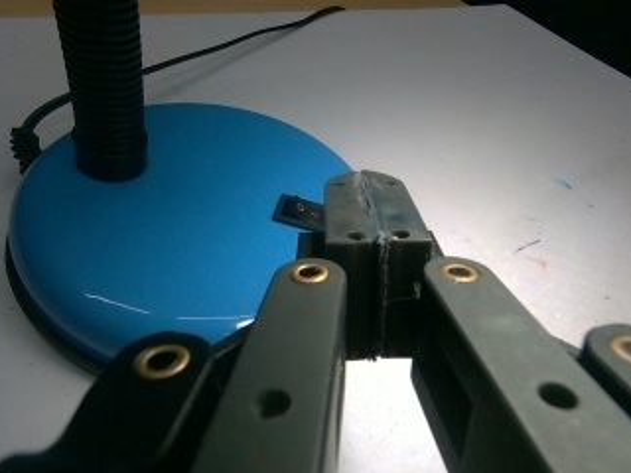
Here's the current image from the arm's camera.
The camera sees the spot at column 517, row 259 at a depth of 221 mm.
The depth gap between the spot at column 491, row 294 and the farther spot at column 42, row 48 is 190 mm.
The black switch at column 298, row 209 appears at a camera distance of 172 mm.
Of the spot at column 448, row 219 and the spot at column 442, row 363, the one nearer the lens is the spot at column 442, row 363.
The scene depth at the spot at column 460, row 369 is 60 mm.
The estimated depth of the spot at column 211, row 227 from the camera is 158 mm.
